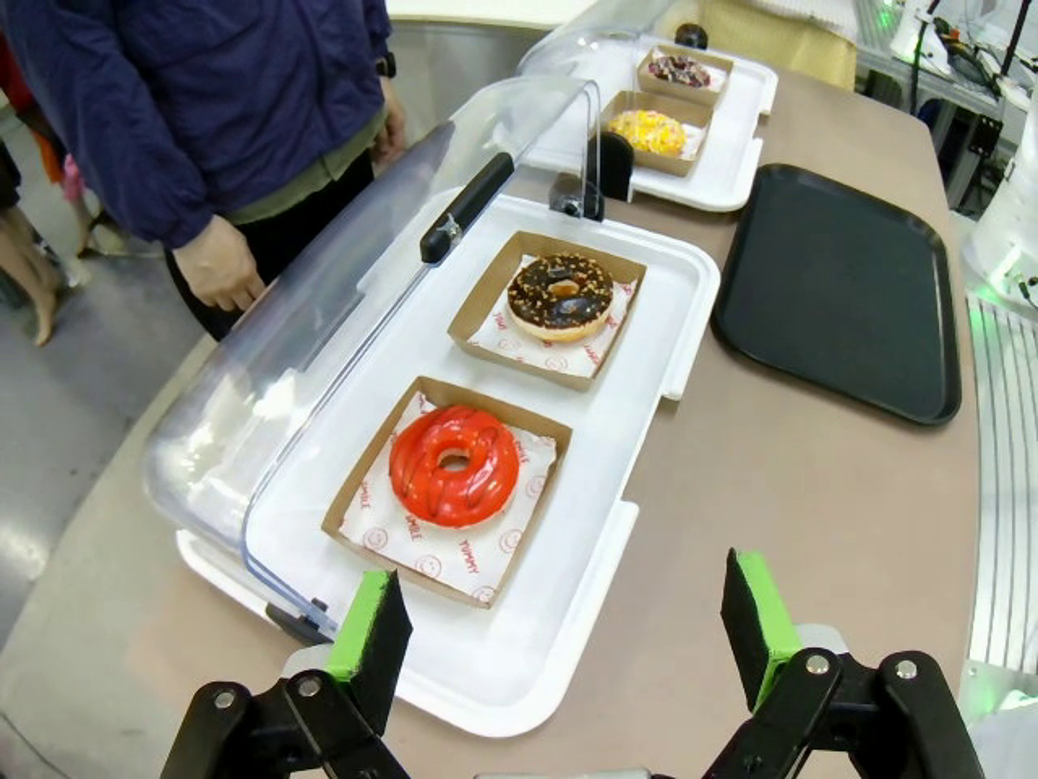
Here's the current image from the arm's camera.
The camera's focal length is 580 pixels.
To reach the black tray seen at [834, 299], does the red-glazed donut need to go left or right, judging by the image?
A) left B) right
B
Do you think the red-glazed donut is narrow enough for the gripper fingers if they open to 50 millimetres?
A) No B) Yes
A
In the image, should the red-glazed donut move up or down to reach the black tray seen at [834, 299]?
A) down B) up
B
